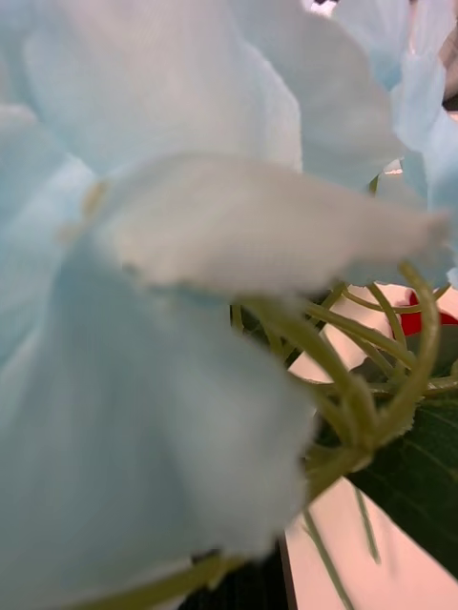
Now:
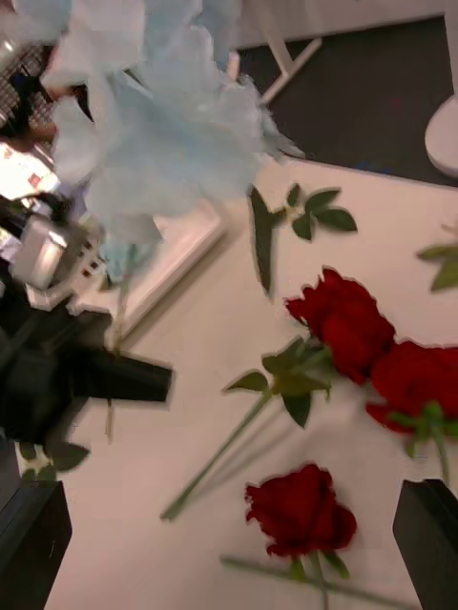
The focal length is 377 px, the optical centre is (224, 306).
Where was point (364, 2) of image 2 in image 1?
out of view
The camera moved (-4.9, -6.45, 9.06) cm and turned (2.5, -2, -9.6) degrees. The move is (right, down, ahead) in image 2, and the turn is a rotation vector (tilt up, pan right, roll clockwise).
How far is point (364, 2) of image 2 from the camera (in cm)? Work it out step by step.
Match in image 1: out of view, so can't triangulate
Estimated depth ≈ 189.7 cm
